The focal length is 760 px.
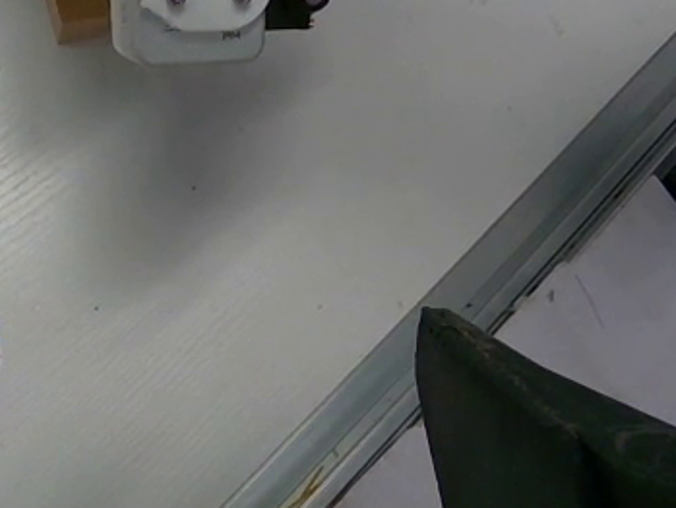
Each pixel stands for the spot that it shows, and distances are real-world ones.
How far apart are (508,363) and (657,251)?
1.349 ft

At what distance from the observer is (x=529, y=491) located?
98mm

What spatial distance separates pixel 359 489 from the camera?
1.280 ft

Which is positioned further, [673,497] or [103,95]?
[103,95]

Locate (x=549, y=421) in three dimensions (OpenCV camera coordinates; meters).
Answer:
(0.024, 0.019, 0.093)

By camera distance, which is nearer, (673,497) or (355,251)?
(673,497)

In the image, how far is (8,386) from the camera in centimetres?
33.1

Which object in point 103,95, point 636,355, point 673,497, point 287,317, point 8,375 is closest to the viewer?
point 673,497

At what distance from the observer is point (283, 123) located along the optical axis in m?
0.404

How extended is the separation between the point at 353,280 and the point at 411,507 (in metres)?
0.120

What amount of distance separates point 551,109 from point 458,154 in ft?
0.244

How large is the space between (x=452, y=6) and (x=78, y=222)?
0.254 metres

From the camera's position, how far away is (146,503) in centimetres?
35.1

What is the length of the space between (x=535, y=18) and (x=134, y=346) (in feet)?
1.031

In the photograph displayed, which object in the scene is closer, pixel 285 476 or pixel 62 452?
pixel 62 452

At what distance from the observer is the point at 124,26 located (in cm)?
20.8

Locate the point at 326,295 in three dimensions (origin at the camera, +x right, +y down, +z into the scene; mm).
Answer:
(-7, 22, 402)

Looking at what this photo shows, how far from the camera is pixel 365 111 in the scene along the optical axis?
426 mm

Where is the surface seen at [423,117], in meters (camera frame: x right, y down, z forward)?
(0.047, -0.077, 0.440)

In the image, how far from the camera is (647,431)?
0.303ft

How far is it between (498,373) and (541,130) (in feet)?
1.270

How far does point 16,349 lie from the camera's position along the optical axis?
0.334m

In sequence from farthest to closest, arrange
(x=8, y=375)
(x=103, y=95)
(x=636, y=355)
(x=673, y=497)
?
(x=636, y=355) > (x=103, y=95) > (x=8, y=375) > (x=673, y=497)
